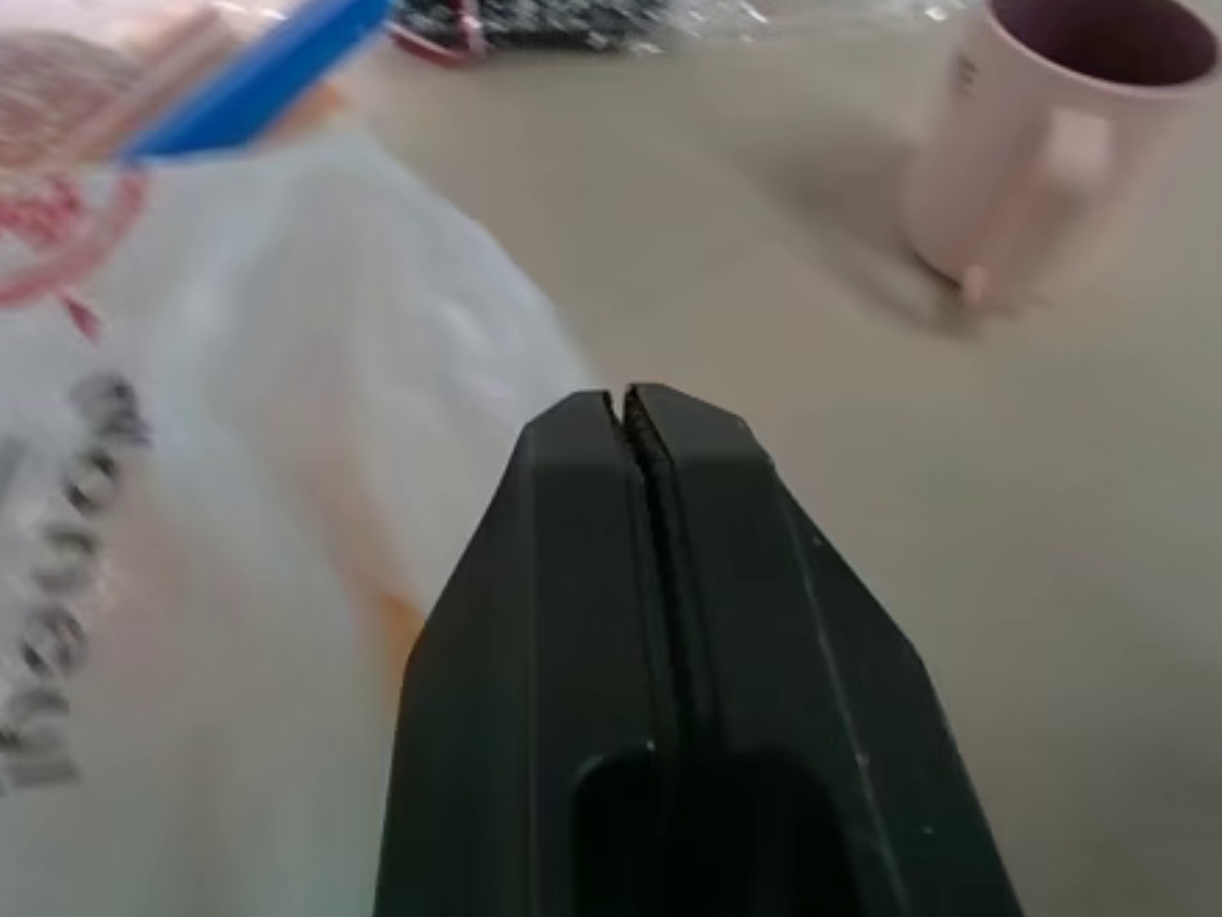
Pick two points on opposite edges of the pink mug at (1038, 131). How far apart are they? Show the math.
Real size ≈ 6.6 cm
Endpoints: (953, 75), (1131, 193)
Size in pixels = √((1131 − 953)² + (193 − 75)²) = 214 px
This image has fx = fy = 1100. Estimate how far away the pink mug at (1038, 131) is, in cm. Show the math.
Depth = focal length × real size ÷ size in pixels = 1100 × 6.6 ÷ 214 = 33.9 cm
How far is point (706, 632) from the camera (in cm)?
6.2
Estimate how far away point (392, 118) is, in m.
0.409
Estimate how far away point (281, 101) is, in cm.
33.1
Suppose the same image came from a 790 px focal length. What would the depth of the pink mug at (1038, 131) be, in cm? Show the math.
Depth = focal length × real size ÷ size in pixels = 790 × 6.6 ÷ 214 = 24.4 cm
